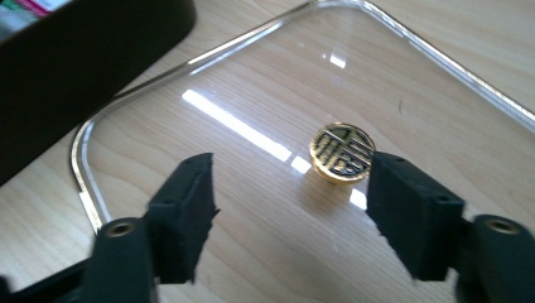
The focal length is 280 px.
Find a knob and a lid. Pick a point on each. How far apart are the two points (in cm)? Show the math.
Knob: pixel (341, 152), depth ≈ 14.0 cm
Lid: pixel (252, 76), depth ≈ 19.8 cm
Difference across the image ≈ 7.3 cm
Depth difference = 19.8 - 14.0 = 5.8 cm
Straight-line distance = √(difference across the image² + depth difference²) = √(7.3² + 5.8²) = 9.3 cm
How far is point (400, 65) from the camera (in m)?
0.203
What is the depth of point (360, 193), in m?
0.156
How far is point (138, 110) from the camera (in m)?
0.185
